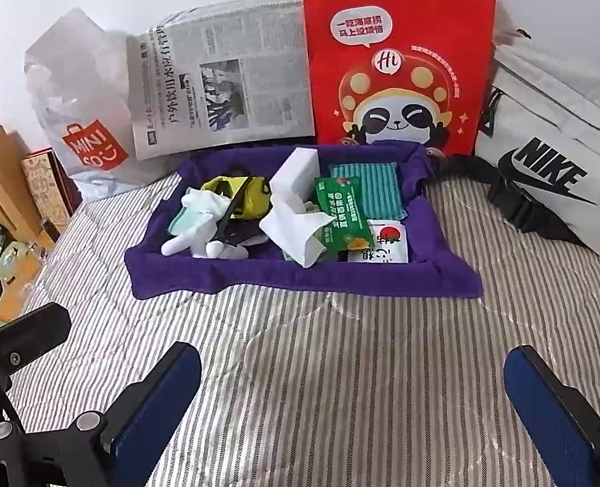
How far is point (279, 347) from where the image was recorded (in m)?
0.336

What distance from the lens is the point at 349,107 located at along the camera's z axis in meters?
0.448

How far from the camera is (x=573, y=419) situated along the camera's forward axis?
0.058 metres

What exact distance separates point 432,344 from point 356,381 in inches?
3.15

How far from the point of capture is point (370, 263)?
336 mm

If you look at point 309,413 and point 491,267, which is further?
point 491,267

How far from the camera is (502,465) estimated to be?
217 millimetres

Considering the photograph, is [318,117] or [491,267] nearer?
[491,267]

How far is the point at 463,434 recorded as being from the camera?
24.6 centimetres

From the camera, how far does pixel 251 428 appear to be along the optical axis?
11.16 inches

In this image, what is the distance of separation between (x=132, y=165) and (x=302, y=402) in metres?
0.432

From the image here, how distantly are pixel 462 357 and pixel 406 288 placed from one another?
8.9 cm

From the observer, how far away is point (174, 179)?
0.556 m

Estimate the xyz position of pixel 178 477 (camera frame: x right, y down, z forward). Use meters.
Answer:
(-0.118, 0.208, 0.258)

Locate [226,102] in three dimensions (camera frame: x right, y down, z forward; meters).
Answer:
(-0.109, -0.198, 0.474)

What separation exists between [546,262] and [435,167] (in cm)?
19.9

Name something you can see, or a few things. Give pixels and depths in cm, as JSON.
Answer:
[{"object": "white block", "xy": [293, 174], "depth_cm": 41.7}, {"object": "purple cloth tray", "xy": [299, 281], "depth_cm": 36.4}, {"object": "teal cloth", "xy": [368, 182], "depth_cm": 43.8}, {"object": "white tissue", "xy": [288, 231], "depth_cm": 35.2}]

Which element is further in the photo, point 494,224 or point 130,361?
point 494,224
